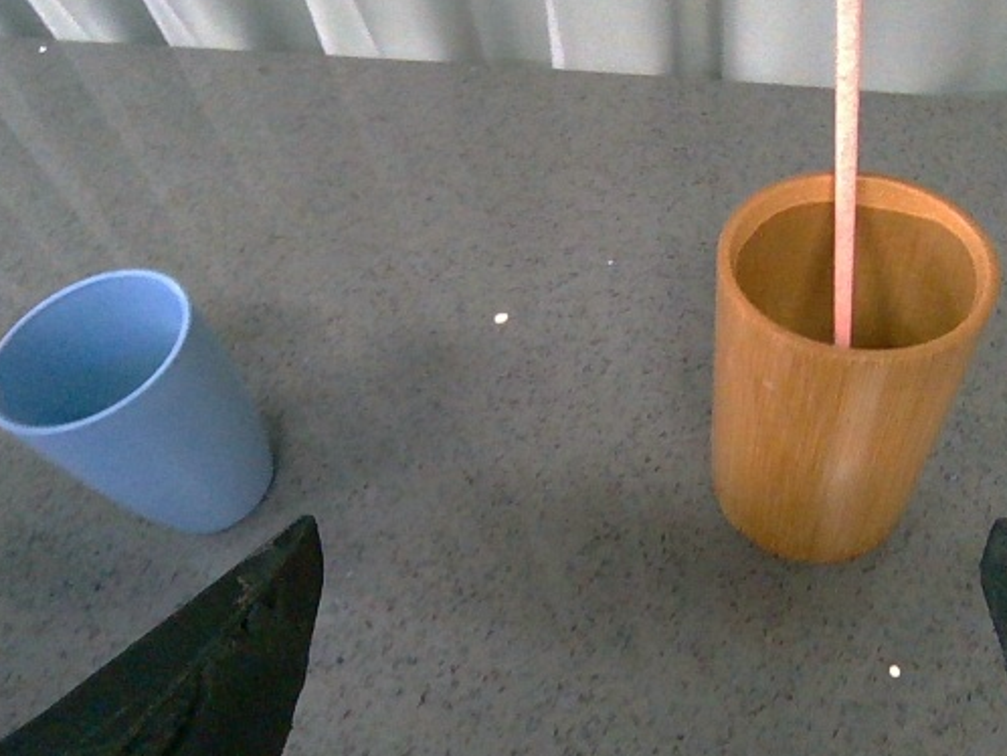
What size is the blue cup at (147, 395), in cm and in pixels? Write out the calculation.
Real span ≈ 11.9 cm
Edges: (29, 313), (270, 480)
Apparent span = √((270 - 29)² + (480 - 313)²) = 293 px
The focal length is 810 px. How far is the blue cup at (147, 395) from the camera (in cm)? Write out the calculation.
Depth = focal length · real span / apparent span = 810 · 11.9 / 293 = 32.9 cm
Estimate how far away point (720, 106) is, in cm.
52.4
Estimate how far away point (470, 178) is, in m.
0.510
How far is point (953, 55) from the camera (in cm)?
49.8
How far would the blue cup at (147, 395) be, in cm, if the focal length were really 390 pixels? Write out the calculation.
Depth = focal length · real span / apparent span = 390 · 11.9 / 293 = 15.8 cm
